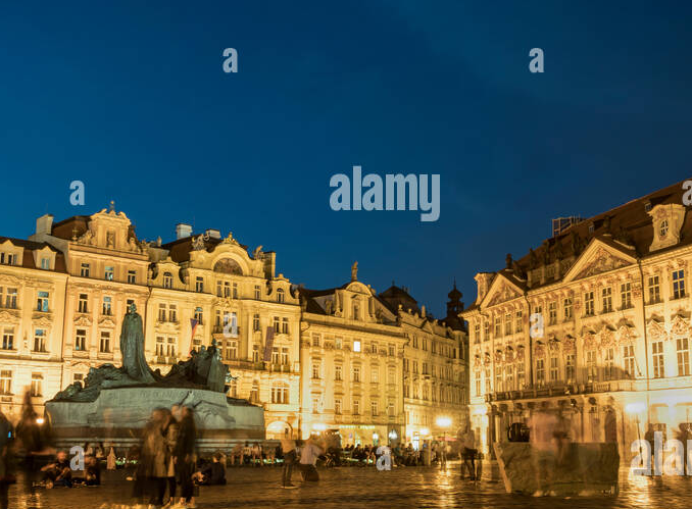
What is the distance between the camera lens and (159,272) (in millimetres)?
71759

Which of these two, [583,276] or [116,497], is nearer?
[116,497]

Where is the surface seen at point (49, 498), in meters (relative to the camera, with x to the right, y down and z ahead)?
(-6.30, 5.19, 20.95)

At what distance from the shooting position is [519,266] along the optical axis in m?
69.5

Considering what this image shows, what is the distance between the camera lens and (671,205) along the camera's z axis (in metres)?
52.8

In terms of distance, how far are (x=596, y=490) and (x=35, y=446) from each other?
37.2ft

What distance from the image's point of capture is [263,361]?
7348cm

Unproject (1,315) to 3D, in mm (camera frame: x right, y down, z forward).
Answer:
(-22277, 3961, 63759)

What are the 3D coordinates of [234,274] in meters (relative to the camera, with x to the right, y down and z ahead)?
(-8.65, 1.58, 75.75)

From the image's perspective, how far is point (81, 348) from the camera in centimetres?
6681

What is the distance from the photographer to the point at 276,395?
249 ft

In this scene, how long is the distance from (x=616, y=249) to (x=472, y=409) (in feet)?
65.8

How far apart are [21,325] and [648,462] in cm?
4254

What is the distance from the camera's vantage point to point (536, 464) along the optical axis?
21.1m

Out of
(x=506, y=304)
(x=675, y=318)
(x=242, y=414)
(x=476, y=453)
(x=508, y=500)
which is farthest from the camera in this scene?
(x=506, y=304)

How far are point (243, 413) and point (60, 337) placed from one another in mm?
34066

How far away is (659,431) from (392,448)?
46.8 feet

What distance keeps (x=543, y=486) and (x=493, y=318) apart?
47.7m

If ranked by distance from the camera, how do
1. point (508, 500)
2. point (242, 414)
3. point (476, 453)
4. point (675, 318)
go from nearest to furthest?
1. point (508, 500)
2. point (476, 453)
3. point (242, 414)
4. point (675, 318)

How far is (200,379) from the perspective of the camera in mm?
34356

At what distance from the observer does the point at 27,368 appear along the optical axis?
6440 centimetres

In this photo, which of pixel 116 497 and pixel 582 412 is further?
pixel 582 412
